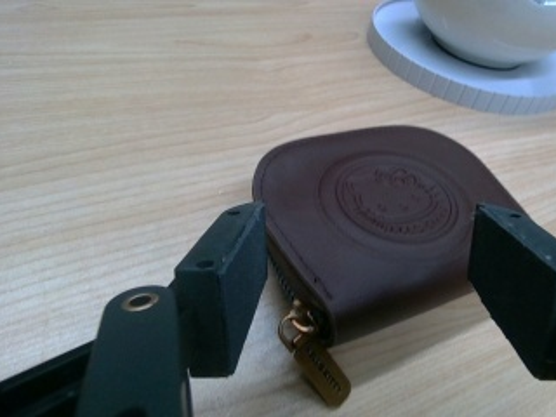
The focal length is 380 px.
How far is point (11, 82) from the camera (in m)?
0.199
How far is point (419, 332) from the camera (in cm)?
14.5
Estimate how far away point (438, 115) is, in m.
0.248
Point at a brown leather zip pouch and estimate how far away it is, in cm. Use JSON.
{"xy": [370, 193], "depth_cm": 14.9}
